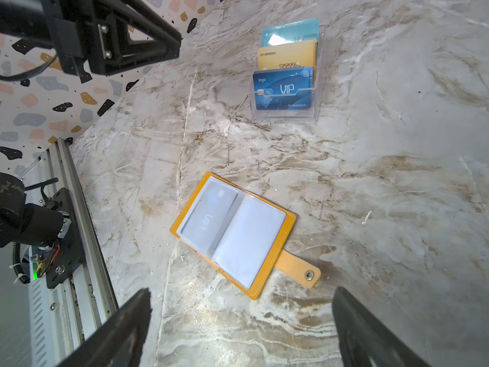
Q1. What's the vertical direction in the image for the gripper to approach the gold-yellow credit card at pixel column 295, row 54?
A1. up

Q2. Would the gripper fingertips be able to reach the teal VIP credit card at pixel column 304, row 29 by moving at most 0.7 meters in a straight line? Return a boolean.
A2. true

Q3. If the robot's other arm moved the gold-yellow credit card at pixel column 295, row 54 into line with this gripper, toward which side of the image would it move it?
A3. left

